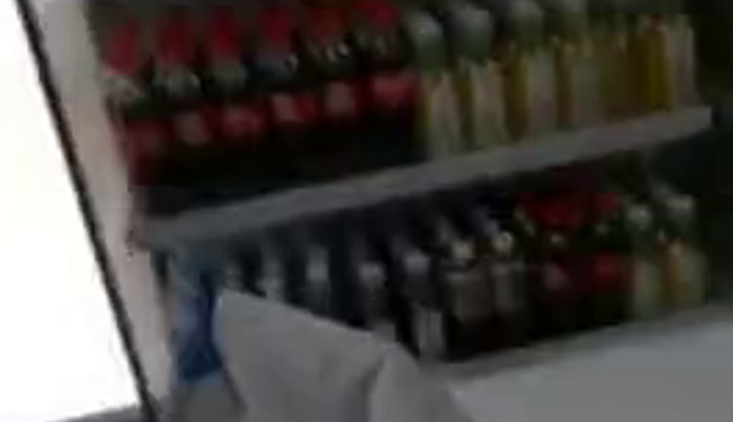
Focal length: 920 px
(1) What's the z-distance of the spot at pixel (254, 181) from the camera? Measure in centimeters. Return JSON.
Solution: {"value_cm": 135.9}
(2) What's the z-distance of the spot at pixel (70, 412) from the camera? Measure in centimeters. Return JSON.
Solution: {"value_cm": 203.3}
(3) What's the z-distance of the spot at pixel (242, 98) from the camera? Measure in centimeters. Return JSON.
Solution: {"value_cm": 131.7}
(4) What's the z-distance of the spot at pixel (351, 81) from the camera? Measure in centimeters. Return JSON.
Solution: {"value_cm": 133.4}
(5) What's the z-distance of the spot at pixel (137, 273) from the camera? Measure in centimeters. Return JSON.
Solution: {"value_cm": 165.8}
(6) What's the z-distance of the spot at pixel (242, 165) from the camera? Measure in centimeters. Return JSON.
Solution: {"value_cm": 135.4}
